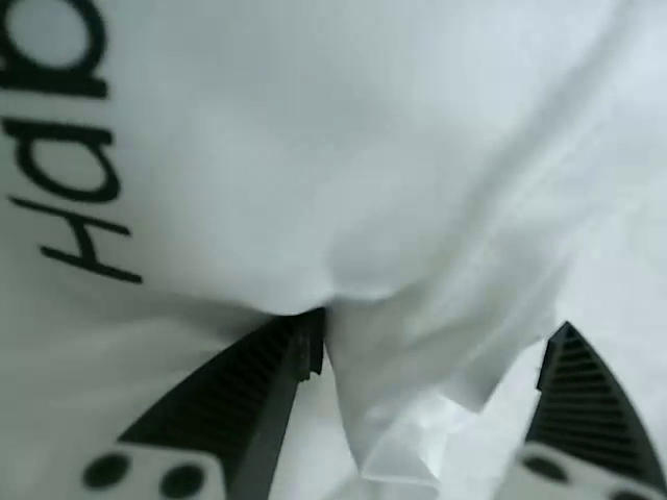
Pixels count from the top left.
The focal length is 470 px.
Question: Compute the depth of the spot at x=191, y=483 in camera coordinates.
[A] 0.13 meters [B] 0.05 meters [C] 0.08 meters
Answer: C

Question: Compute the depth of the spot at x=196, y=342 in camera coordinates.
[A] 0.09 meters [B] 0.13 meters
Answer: B

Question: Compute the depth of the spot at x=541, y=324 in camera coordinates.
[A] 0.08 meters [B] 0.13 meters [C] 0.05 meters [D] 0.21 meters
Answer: B

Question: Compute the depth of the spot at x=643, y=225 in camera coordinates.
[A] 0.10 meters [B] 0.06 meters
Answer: A

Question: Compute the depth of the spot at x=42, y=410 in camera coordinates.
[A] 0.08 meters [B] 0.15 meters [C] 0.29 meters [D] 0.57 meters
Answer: B

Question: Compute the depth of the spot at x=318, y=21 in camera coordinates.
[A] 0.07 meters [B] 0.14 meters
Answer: A

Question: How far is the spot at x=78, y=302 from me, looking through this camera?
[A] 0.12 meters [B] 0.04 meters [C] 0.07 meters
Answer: A

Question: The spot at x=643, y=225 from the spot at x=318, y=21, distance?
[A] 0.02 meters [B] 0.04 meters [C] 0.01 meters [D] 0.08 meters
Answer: D

